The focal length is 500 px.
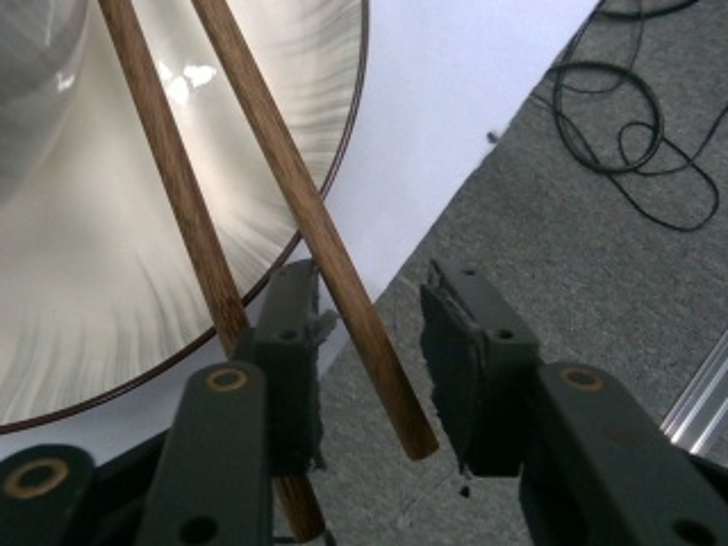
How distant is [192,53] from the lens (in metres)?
0.12

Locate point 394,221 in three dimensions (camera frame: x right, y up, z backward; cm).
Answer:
(0.9, 1.5, -14.2)

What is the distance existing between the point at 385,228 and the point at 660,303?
899mm

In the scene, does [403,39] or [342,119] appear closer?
[342,119]

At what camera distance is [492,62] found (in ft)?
0.48

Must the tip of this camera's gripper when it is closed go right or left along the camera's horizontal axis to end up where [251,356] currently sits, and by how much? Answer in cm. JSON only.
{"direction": "left", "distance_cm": 1.9}

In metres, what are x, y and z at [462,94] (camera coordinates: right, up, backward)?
(0.028, 0.052, -0.145)

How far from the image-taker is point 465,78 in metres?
0.14

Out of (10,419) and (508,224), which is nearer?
(10,419)

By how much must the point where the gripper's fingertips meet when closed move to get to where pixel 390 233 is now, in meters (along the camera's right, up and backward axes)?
(0.006, 0.018, -0.029)

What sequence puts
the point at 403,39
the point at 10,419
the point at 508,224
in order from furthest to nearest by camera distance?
the point at 508,224 → the point at 403,39 → the point at 10,419

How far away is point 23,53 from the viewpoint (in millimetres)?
67

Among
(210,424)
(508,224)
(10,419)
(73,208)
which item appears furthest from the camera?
(508,224)

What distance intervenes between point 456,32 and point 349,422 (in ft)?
2.41

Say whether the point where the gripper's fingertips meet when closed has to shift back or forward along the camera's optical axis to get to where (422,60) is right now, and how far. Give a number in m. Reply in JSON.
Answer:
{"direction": "forward", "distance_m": 0.030}

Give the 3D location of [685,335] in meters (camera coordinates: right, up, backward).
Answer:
(0.558, -0.109, -0.892)

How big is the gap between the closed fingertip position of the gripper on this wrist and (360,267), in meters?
0.03

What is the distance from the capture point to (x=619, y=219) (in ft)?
2.84

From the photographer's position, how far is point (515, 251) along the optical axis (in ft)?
2.76

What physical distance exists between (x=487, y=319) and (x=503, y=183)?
2.617 feet

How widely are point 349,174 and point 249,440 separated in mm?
94

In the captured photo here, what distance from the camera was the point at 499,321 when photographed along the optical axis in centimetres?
8.1

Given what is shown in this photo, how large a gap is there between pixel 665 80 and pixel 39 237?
1.01 m

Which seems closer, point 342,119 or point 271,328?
point 271,328

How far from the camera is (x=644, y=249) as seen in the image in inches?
34.47

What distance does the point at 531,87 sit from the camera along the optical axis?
0.490 feet

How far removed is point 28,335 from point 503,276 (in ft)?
2.59
